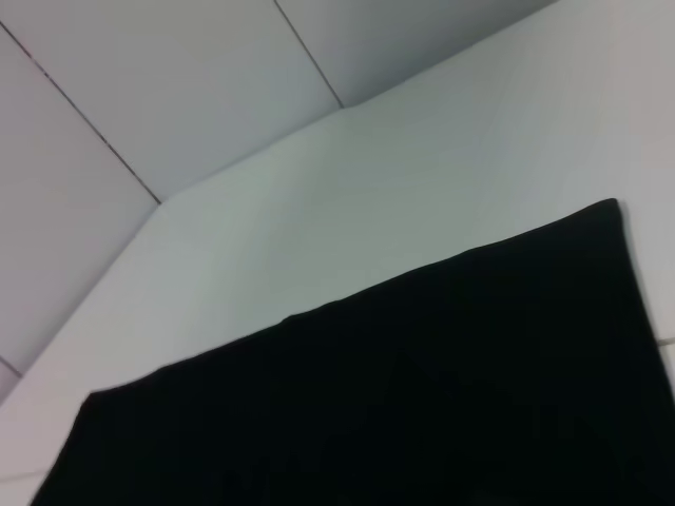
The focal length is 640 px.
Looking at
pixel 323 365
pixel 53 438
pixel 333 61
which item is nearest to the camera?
pixel 323 365

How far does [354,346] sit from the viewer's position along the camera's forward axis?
442 millimetres

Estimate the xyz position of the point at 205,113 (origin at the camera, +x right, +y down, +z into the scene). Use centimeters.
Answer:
(-21.7, -22.1, 100.5)

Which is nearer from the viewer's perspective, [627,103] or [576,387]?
[576,387]

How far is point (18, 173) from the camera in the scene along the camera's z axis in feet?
3.079

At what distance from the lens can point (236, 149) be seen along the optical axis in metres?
1.036

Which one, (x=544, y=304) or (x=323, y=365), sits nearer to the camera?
(x=544, y=304)

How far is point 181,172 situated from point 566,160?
74.7 centimetres

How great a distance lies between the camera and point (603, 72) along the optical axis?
567 millimetres

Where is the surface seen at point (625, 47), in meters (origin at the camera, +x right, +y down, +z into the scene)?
(0.253, -0.185, 0.579)

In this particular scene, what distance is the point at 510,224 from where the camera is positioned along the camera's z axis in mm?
470

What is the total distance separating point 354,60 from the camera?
89.7cm

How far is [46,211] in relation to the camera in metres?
0.960

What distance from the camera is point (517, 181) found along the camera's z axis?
511 mm

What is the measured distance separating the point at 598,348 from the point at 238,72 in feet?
2.473

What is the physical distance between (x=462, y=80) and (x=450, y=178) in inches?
8.87

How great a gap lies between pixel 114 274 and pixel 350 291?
57.5cm

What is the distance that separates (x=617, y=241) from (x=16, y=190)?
0.841 m

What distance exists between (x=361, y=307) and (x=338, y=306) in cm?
2.7

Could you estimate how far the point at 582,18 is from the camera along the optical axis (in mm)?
689

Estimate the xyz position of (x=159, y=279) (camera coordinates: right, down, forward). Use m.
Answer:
(-0.240, 0.034, 0.835)

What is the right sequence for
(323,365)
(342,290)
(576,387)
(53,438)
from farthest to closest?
(53,438) → (342,290) → (323,365) → (576,387)

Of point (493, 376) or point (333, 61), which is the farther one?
point (333, 61)
